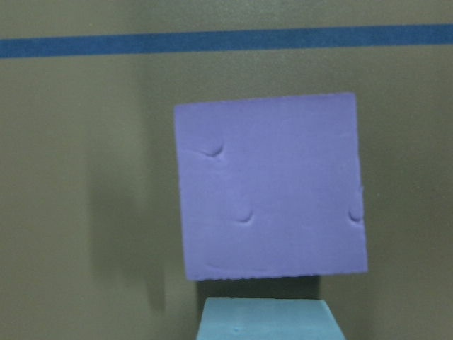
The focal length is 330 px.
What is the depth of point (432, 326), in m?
0.170
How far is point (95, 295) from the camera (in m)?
0.177
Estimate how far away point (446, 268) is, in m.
0.168
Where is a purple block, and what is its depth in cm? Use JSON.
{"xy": [271, 187], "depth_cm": 11.0}
